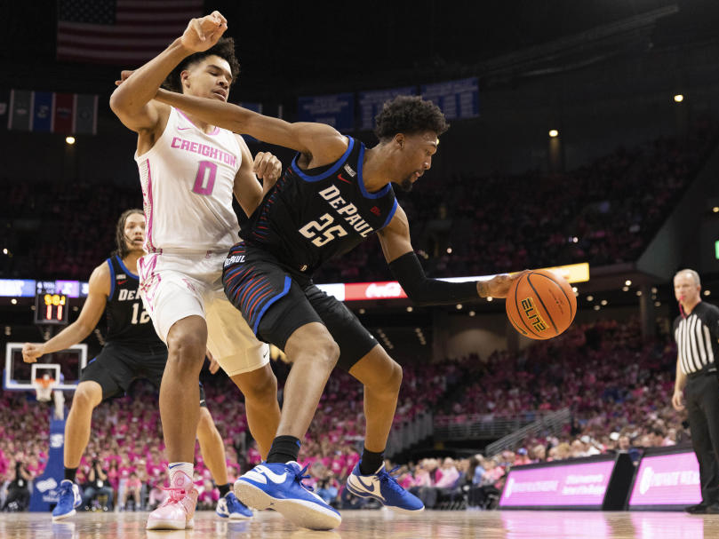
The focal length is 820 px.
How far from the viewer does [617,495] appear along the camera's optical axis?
28.1ft

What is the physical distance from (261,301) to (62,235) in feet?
75.4

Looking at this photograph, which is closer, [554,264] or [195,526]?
[195,526]

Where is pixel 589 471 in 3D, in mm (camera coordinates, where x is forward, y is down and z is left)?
(9075, 2217, -2529)

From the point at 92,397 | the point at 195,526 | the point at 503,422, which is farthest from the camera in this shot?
the point at 503,422

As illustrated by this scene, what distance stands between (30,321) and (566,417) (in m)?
16.9

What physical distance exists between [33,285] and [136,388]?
13.5 feet

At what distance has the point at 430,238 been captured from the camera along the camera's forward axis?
25.3m

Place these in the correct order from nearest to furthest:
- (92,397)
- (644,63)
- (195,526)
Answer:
(195,526) < (92,397) < (644,63)

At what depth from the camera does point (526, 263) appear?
2236 cm

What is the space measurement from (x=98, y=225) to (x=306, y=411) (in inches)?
914

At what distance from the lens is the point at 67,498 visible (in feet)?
16.5

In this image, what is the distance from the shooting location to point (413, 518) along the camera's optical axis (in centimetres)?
462

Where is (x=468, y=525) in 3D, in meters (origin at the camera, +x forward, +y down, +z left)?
(3.54, 1.10, -0.47)

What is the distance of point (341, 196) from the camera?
333 cm

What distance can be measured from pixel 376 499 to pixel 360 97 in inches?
773

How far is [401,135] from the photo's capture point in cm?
339

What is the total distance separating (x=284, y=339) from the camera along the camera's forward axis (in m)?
3.09

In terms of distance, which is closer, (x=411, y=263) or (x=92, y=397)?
(x=411, y=263)

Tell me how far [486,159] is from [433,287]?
934 inches

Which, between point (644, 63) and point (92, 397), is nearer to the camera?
point (92, 397)

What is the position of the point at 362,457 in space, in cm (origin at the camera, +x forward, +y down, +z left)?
(403, 92, -1)

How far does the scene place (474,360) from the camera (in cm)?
2457
